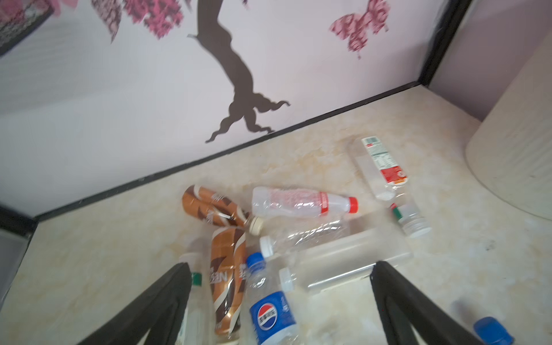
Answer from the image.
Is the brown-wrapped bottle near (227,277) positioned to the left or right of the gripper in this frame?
left
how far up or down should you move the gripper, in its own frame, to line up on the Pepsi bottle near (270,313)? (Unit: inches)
7.7 inches down
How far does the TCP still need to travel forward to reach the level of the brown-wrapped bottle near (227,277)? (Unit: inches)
about 5.1 inches
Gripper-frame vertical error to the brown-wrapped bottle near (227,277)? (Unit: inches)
7.3 inches down
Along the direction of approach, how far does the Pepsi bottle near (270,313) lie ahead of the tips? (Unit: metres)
about 0.087 metres
